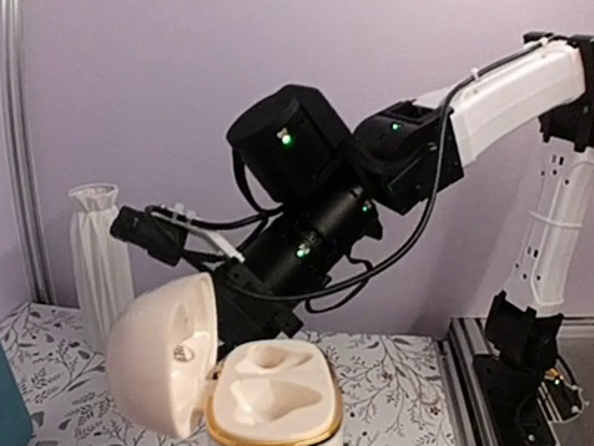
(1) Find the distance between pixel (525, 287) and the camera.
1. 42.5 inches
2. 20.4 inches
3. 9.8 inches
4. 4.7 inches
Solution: 2.
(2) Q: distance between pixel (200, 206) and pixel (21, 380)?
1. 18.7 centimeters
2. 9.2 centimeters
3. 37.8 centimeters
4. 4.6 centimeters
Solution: 3.
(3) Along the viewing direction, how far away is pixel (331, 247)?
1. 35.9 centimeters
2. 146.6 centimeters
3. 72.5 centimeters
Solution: 1.
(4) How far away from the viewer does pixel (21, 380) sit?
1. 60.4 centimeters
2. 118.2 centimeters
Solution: 1.
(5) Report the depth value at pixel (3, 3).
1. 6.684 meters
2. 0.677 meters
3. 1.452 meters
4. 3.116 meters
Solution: 2.
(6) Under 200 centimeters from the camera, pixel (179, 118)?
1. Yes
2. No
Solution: 1.
